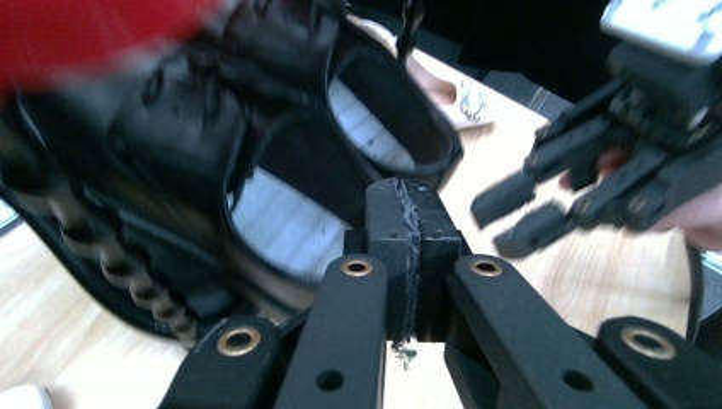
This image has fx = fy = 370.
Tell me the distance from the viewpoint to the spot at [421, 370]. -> 32.9 cm
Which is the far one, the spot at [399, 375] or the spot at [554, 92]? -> The spot at [554, 92]
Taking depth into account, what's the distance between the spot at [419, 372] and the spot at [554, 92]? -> 124.6 cm
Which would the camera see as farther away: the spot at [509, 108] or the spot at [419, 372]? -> The spot at [509, 108]
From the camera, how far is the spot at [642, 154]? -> 18.5 cm
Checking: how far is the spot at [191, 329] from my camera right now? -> 22.1 cm
